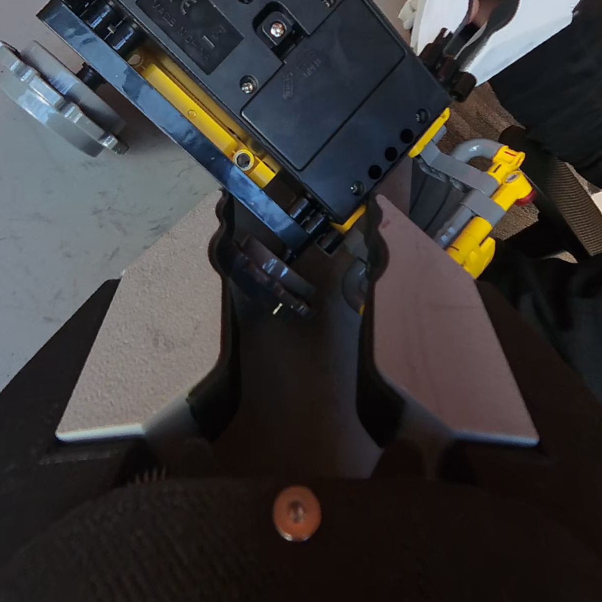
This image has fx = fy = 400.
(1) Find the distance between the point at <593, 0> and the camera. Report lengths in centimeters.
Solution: 14cm
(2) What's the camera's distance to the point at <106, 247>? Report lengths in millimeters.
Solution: 126mm
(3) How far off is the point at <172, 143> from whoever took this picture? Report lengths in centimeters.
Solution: 14cm
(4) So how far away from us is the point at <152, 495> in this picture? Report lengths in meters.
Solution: 0.06m
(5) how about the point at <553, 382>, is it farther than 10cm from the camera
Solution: No
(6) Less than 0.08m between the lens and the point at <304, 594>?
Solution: Yes
